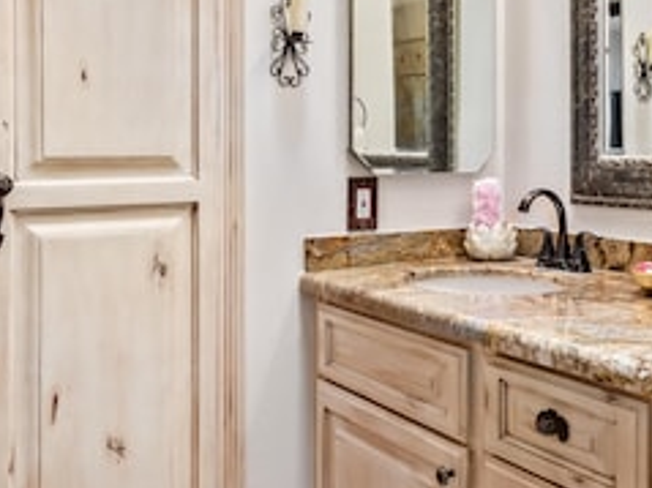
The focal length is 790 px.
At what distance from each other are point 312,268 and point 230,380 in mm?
288

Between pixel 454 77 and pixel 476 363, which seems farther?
pixel 454 77

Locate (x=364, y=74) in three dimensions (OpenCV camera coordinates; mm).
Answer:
(96, -398, 1843)

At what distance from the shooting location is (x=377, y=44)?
1.85m

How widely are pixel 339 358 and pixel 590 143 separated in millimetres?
751

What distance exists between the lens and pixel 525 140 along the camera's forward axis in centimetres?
199

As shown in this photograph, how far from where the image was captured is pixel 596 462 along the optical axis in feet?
3.54

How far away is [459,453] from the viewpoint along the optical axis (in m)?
1.37

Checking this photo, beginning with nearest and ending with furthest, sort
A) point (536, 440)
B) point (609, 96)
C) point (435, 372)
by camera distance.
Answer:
1. point (536, 440)
2. point (435, 372)
3. point (609, 96)

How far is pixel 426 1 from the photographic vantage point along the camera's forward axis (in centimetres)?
190

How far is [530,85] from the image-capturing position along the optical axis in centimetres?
196

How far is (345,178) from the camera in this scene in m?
1.86

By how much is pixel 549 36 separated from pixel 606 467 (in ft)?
3.87

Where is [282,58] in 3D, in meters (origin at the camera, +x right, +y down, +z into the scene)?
(-0.08, -0.41, 1.75)

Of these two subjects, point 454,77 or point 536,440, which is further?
point 454,77

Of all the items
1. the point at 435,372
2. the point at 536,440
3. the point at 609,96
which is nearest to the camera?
the point at 536,440

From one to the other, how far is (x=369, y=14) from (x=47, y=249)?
0.83 metres

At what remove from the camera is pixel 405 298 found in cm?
150

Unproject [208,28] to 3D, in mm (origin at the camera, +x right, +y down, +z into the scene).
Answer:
(-225, -441, 1655)

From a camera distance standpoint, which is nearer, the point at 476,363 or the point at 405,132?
the point at 476,363

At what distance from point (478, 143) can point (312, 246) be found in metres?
0.52

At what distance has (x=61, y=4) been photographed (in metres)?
1.55

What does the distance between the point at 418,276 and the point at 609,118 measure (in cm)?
57
